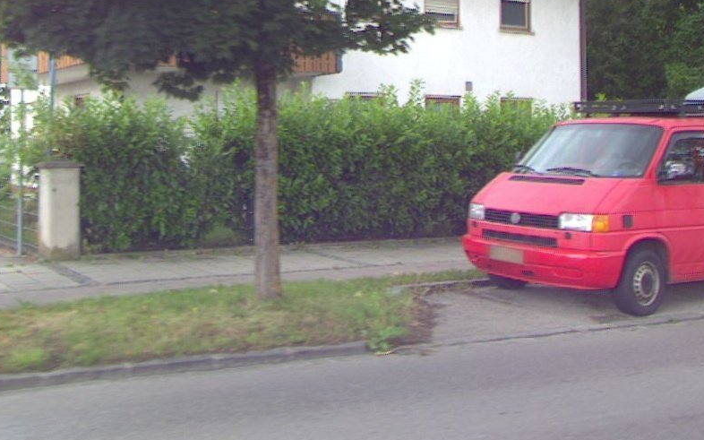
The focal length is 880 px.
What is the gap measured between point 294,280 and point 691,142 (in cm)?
452

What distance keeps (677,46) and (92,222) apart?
20.4 m

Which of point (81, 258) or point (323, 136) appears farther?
point (323, 136)

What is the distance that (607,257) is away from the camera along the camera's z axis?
8881mm

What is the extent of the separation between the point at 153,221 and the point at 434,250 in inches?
148

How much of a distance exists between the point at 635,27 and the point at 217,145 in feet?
61.1

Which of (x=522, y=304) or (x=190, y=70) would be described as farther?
(x=522, y=304)

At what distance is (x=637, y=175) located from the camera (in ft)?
29.8

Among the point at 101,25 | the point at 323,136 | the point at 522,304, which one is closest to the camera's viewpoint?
the point at 101,25

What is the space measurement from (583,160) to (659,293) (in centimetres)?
161

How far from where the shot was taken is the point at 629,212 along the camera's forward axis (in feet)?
29.7

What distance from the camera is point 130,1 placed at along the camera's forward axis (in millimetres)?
6500

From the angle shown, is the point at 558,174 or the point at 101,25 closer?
the point at 101,25

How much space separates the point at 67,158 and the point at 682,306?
680 cm

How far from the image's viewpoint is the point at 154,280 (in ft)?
28.1

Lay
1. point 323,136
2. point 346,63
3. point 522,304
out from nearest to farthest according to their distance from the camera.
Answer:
point 522,304, point 323,136, point 346,63

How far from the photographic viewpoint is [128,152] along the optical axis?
1085 centimetres

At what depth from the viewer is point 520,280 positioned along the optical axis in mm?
10324

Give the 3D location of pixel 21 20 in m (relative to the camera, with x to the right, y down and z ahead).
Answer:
(-2.83, -1.63, 7.13)

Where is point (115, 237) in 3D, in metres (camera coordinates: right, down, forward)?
(-2.99, 0.23, 10.92)

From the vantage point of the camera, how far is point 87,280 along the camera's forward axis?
8.86 meters

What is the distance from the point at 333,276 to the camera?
9279mm

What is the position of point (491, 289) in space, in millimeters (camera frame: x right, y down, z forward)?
(1386, 664, 9664)
